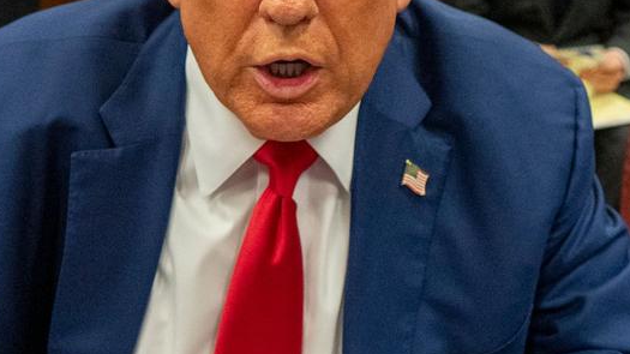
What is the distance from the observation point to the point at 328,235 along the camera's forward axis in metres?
1.28

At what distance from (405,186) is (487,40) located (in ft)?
0.68

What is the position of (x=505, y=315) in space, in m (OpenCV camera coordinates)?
(0.20, 0.14, 1.25)

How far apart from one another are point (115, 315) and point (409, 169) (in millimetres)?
335

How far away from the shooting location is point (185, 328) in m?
1.26

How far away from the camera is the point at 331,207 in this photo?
50.3 inches

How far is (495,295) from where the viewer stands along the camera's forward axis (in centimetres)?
125

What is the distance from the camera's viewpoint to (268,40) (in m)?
1.10

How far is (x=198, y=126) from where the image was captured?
4.16 ft

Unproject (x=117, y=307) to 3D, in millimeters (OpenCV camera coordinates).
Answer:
(-202, 133, 1239)

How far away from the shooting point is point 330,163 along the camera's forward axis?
1.25 meters

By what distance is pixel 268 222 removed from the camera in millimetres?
1212

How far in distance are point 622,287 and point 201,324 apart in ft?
1.44

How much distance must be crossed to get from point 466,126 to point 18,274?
482 millimetres

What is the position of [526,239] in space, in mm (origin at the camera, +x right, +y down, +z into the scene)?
(214, 63, 1243)

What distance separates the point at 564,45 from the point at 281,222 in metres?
2.64

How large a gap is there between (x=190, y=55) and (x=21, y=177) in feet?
0.73

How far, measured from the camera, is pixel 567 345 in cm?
127
